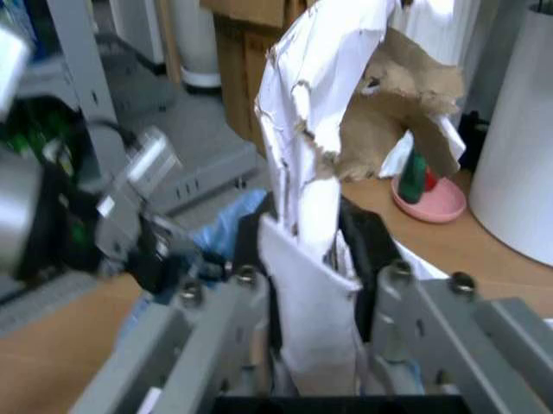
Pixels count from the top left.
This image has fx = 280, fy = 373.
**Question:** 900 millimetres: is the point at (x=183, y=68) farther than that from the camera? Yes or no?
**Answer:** yes

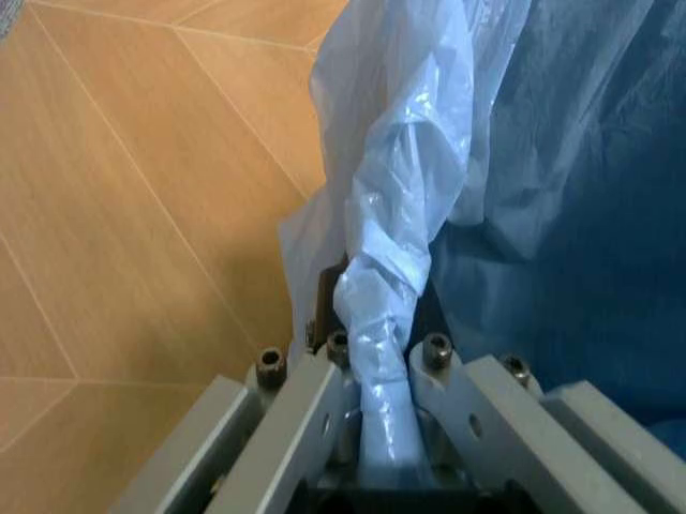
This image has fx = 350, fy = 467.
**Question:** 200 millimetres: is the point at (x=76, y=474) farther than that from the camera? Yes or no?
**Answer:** yes

